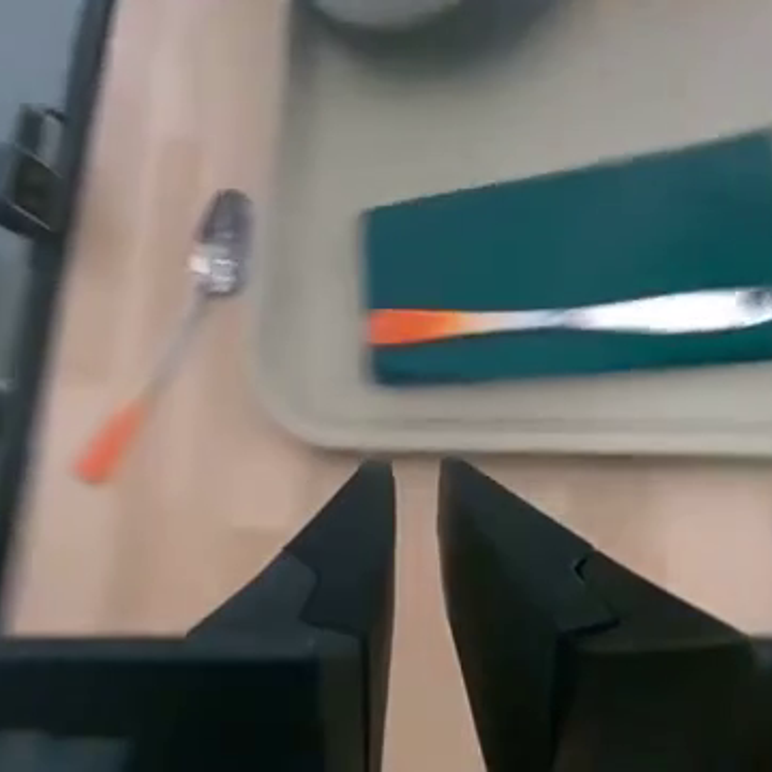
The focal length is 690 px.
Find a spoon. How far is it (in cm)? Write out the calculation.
Location: (217, 264)
Opposite edges: (104, 481), (249, 199)
Apparent size = sqrt((249 - 104)^2 + (481 - 199)^2) = 317 px
Real size ≈ 20.8 cm
Distance = focal length * real size / apparent size = 690 * 20.8 / 317 = 45.3 cm
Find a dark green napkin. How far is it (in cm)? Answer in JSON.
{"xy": [661, 224], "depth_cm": 38.7}
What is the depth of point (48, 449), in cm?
45.2
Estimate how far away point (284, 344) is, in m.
0.424
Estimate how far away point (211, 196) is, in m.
0.477
